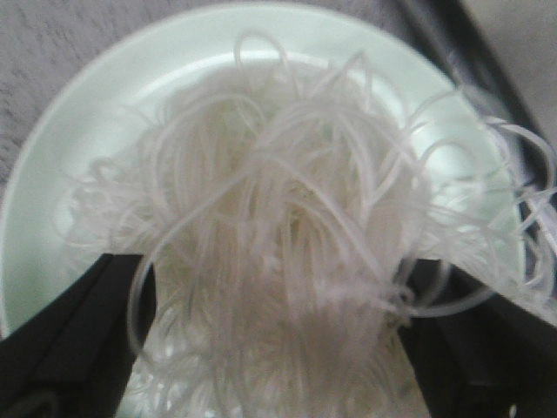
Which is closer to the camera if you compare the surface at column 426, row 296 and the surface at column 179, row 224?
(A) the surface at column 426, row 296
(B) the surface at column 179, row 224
A
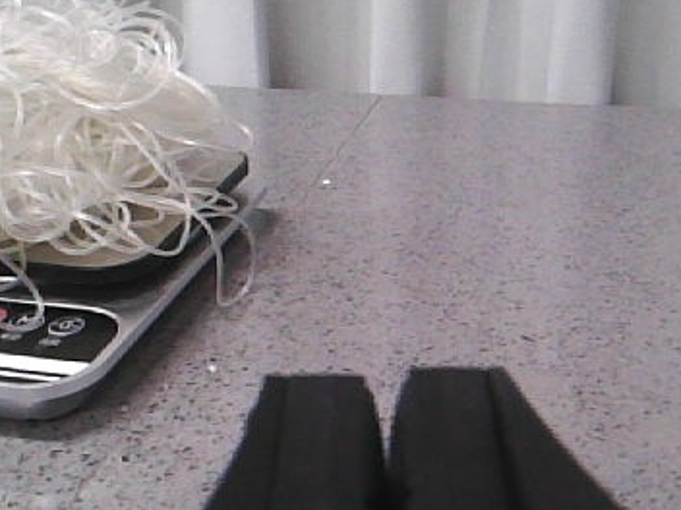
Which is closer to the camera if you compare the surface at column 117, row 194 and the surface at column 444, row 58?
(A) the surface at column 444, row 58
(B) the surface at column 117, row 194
B
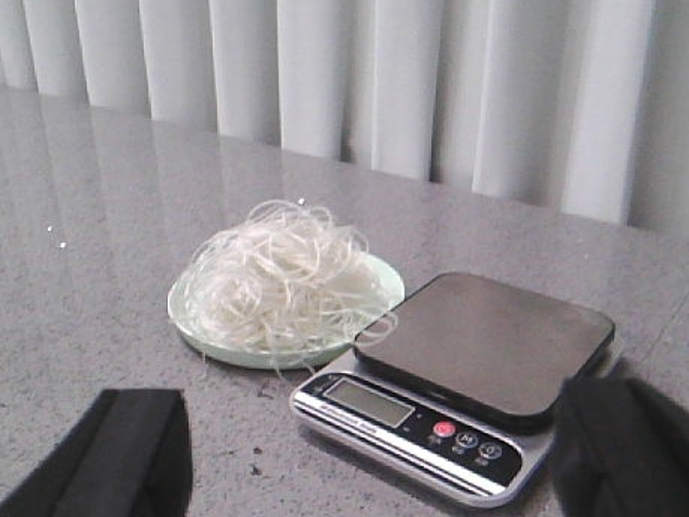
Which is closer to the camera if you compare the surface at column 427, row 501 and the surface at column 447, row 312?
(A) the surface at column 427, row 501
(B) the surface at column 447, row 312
A
